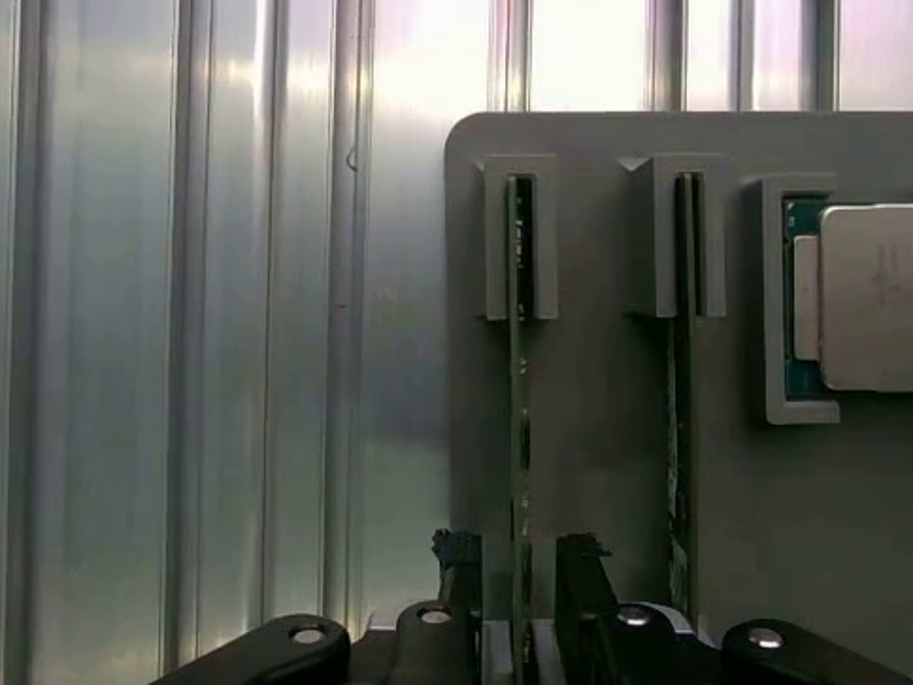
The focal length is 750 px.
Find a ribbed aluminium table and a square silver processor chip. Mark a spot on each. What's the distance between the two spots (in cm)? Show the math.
Ribbed aluminium table: pixel (163, 287), depth ≈ 18.4 cm
Square silver processor chip: pixel (902, 299), depth ≈ 16.9 cm
Offset across the image ≈ 17.6 cm
Depth offset = 18.4 - 16.9 = 1.5 cm
Straight-line distance = √(offset across the image² + depth offset²) = √(17.6² + 1.5²) = 17.7 cm
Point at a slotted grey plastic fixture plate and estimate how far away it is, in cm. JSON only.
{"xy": [861, 536], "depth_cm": 18.2}
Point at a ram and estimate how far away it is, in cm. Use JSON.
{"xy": [521, 327], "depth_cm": 16.5}
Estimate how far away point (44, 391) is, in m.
0.184
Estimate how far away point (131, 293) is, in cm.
18.4
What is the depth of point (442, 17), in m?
0.187
